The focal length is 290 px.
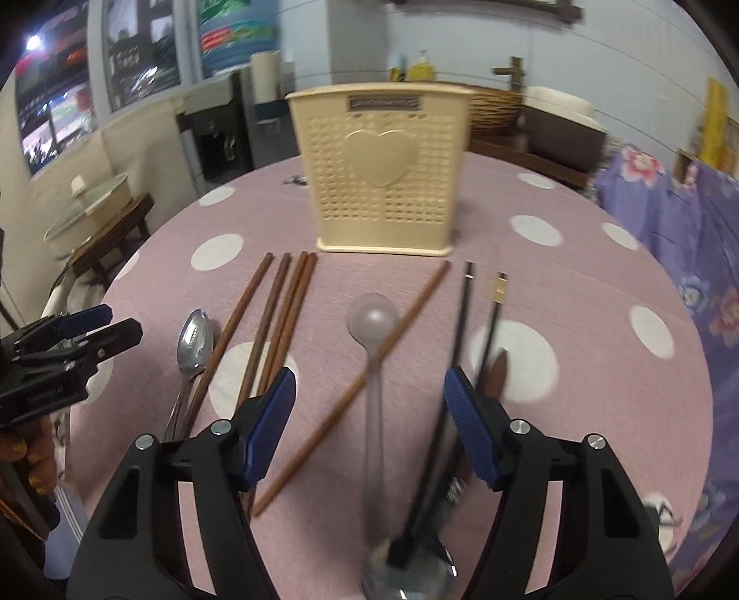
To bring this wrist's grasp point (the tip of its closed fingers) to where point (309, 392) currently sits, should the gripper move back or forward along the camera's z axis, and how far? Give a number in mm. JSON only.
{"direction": "forward", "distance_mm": 44}

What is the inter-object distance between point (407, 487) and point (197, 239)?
0.36m

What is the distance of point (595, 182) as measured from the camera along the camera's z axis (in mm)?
493

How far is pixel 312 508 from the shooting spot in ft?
0.40

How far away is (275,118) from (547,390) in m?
0.91

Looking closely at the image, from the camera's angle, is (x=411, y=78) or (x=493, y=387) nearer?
(x=493, y=387)

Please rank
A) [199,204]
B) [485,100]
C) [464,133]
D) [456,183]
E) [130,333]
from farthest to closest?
[485,100] > [199,204] > [456,183] > [464,133] > [130,333]

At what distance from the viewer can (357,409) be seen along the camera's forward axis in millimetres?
164

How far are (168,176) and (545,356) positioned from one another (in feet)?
3.90

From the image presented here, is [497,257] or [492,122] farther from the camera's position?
[492,122]

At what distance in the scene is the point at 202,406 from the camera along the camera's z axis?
163 mm

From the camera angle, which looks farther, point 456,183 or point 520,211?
point 520,211

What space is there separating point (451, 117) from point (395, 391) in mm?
195

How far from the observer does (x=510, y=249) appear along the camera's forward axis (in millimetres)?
273

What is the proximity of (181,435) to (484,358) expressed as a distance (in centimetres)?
21.7

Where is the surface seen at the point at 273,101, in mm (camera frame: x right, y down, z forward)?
(-285, -577, 652)

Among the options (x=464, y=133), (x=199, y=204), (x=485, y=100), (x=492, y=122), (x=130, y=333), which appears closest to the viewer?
(x=130, y=333)

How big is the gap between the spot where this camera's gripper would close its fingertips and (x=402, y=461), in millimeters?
59

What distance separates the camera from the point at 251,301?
234 millimetres

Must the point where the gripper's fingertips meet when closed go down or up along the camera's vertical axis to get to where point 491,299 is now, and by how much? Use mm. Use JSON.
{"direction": "up", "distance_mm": 35}

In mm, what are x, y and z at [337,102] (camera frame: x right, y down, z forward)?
(-24, -143, 172)

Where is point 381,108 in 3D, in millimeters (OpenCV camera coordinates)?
(8, -137, 172)

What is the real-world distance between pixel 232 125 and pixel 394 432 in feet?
3.04

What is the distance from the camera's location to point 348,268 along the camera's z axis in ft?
0.85

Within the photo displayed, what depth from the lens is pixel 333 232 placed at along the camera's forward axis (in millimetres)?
265

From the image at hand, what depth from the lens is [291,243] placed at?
29.3cm

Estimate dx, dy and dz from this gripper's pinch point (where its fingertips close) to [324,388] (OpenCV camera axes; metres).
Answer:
(-0.030, 0.022, 0.046)
